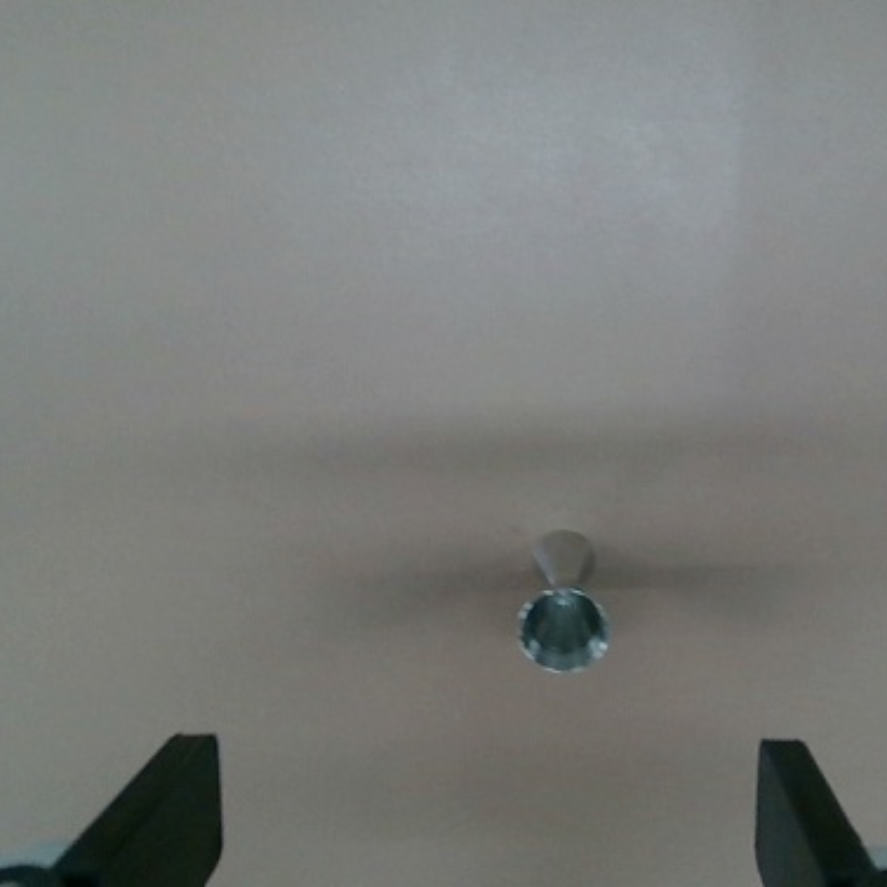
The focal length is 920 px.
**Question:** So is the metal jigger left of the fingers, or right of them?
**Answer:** Right.

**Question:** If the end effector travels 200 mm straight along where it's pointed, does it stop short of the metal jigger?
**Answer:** Yes.

